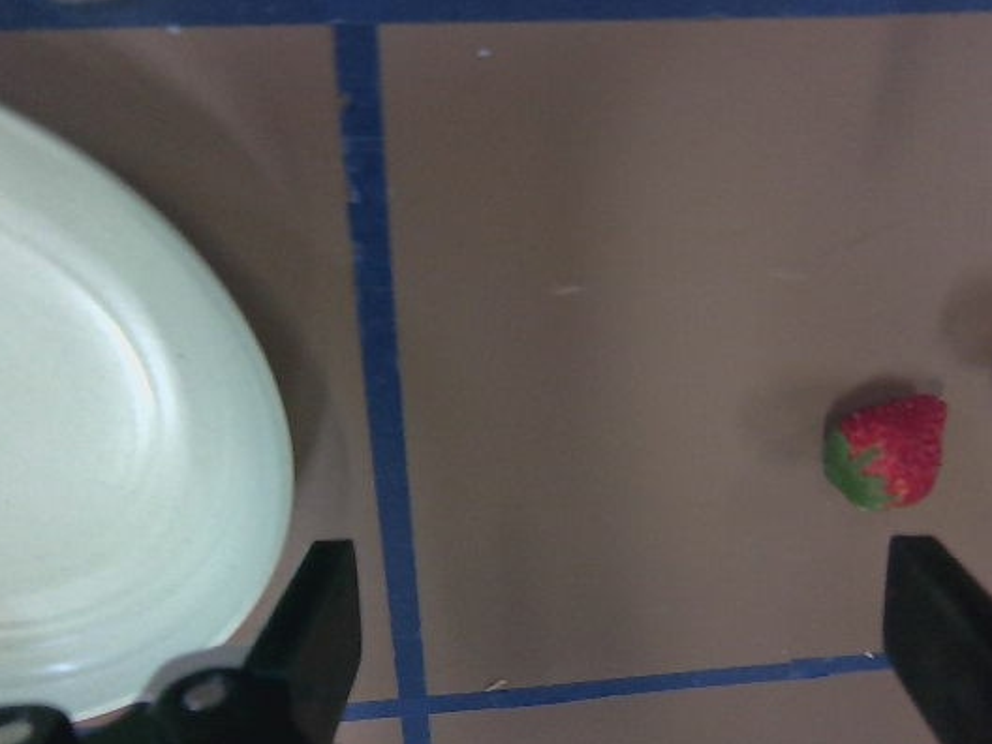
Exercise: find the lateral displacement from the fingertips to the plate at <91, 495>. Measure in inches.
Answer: It's 5.5 in left.
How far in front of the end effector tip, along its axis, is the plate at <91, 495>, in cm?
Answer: 7.5 cm in the pointing direction.
